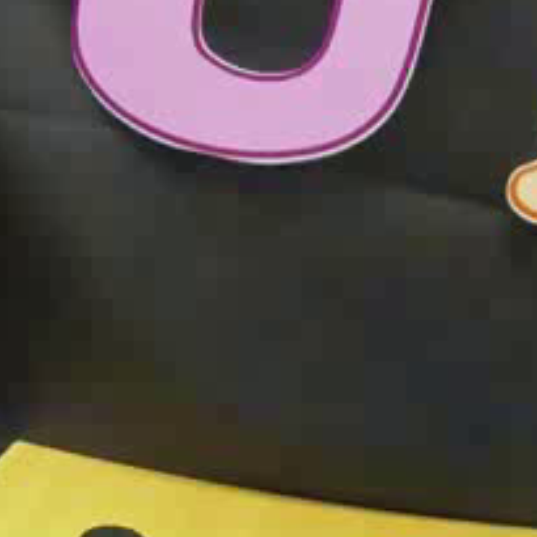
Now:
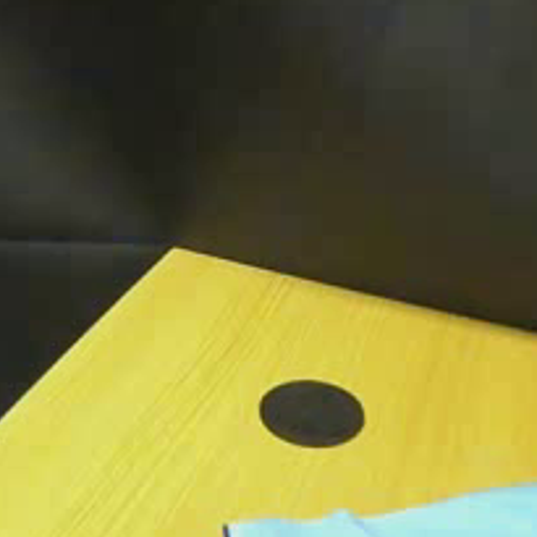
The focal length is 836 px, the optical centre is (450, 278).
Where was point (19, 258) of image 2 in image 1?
out of view
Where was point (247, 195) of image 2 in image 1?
[64, 404]
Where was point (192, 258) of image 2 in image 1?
[30, 448]
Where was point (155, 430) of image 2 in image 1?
out of view
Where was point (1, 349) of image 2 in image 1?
out of view
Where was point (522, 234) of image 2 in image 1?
[246, 426]
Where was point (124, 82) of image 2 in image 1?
out of view
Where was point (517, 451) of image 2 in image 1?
out of view
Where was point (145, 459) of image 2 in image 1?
out of view
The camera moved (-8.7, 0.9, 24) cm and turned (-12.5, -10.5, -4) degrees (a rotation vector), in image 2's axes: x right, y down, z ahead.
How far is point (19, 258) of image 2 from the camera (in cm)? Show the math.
Match in image 1: out of view, so can't triangulate
Depth ≈ 47.8 cm
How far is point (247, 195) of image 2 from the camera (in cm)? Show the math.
Match in image 1: (64, 404)
Lens distortion: too large to triangulate
Depth ≈ 46.9 cm
